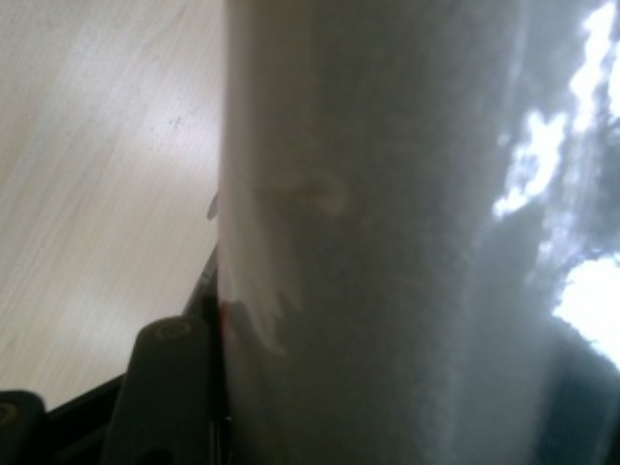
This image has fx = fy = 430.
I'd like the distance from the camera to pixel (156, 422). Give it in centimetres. About 5.6 cm.
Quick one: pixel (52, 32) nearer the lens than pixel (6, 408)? No.
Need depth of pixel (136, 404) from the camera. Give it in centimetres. About 5.9 cm.
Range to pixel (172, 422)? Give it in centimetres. About 5.6 cm.
